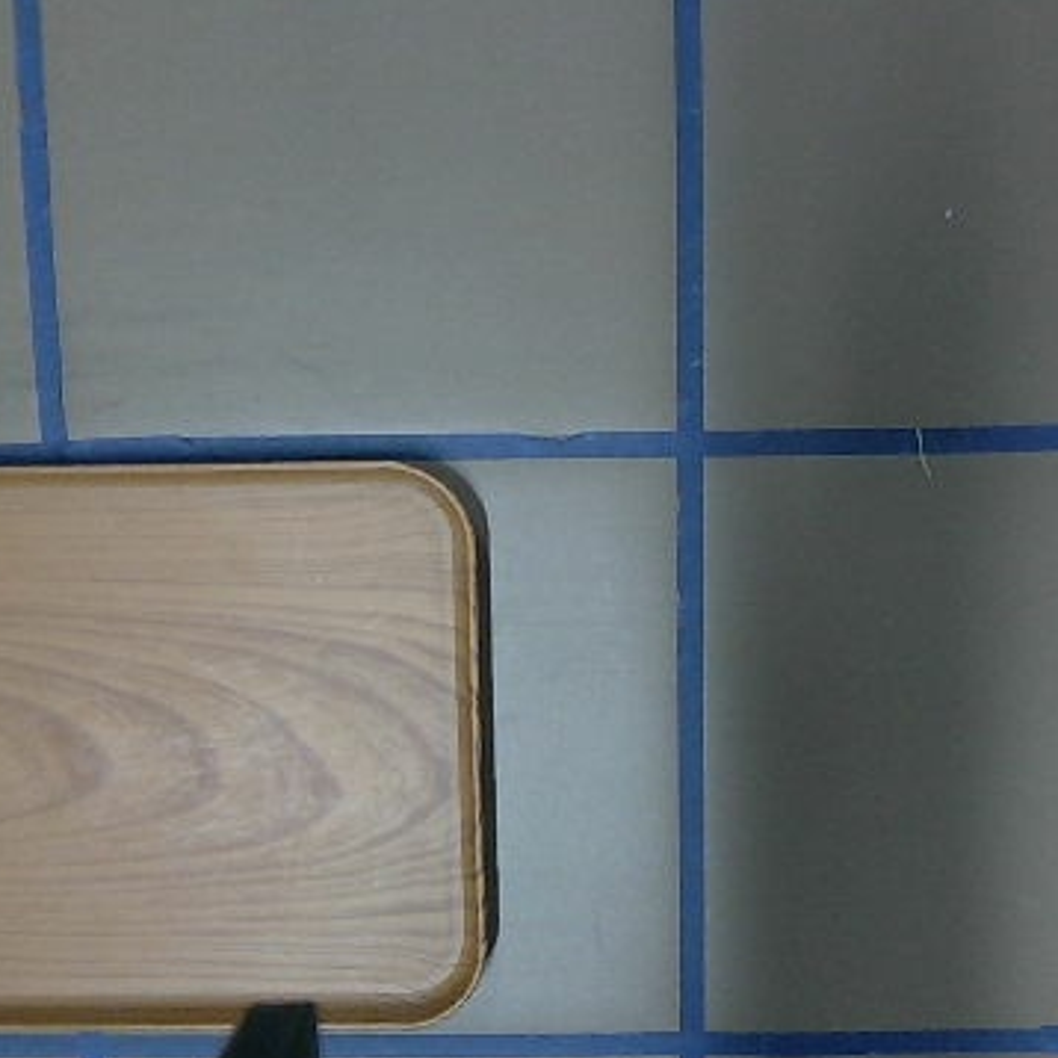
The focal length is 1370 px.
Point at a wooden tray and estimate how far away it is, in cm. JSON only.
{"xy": [87, 743], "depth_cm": 53.6}
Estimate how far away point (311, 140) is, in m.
0.509
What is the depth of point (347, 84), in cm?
50.6
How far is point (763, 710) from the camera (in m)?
0.533
